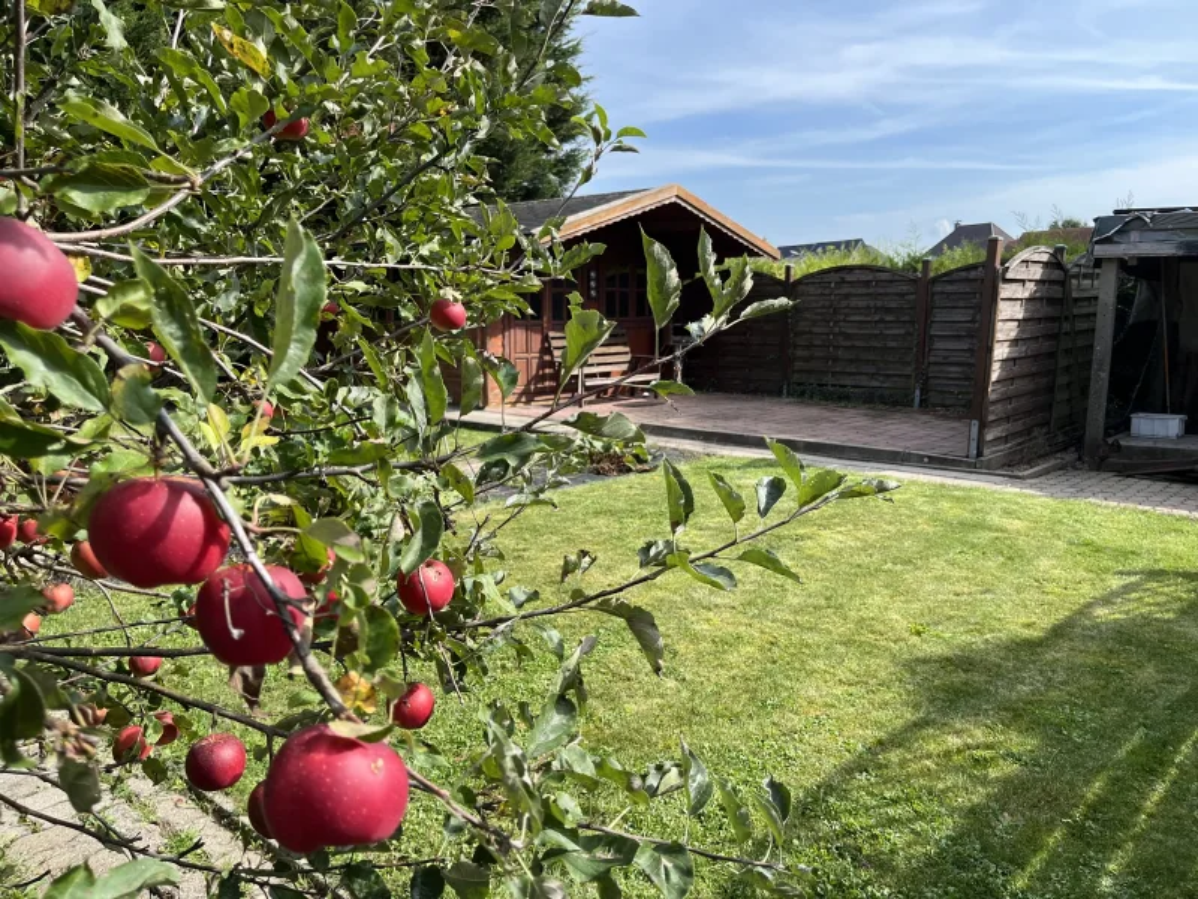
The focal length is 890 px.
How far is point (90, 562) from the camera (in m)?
1.38
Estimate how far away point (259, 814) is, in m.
1.17
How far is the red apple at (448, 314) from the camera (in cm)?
214.5
